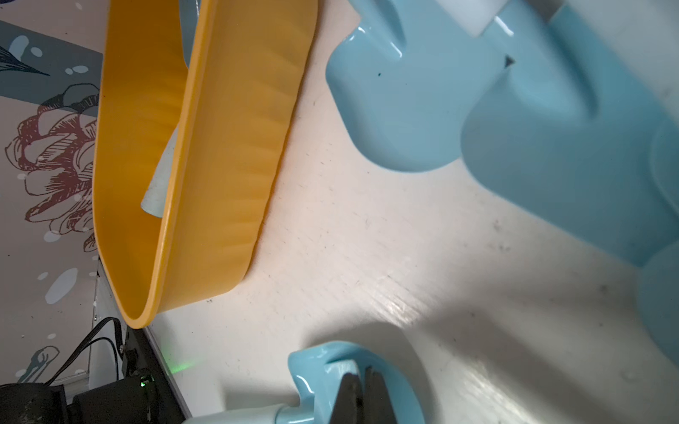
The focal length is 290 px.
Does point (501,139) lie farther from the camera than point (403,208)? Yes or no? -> no
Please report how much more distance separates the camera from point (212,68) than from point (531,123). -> 4.4cm
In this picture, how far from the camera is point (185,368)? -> 29.5cm
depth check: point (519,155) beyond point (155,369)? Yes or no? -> no
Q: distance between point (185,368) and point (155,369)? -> 6.7cm
